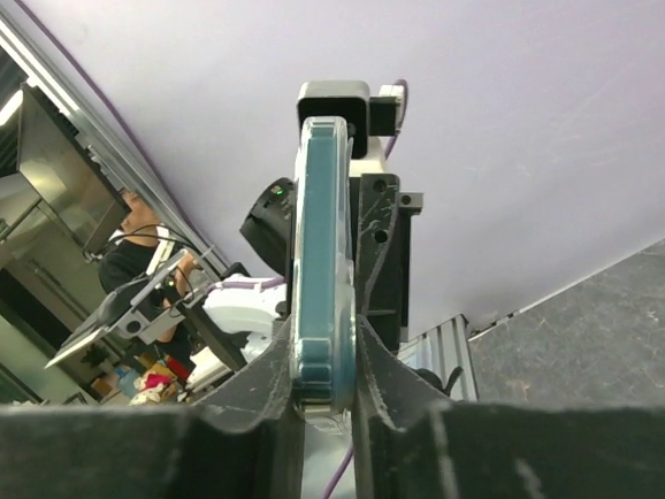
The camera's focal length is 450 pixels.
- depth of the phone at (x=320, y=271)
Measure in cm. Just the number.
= 10.2
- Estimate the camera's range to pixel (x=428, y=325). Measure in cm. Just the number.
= 79.8
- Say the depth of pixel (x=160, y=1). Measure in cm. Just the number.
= 64.0
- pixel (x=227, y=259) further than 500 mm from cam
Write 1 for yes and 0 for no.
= 1
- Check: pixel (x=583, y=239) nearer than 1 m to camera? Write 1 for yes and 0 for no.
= 1
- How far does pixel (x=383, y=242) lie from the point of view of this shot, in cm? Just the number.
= 23.6
